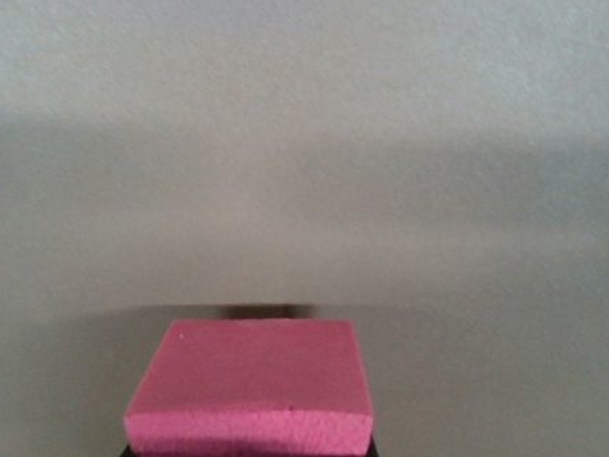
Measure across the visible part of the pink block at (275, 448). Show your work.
Physical span ≈ 5.9 cm
Endpoints: (133, 448), (366, 448)
Span in the image = 366 − 133 = 233 px
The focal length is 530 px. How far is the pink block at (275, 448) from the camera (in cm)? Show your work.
Depth = focal length × physical span ÷ span in the image = 530 × 5.9 ÷ 233 = 13.4 cm
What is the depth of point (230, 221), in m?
0.19
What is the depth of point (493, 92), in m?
0.18
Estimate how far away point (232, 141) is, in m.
0.18
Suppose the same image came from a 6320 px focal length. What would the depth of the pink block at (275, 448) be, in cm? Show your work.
Depth = focal length × physical span ÷ span in the image = 6320 × 5.9 ÷ 233 = 160.0 cm
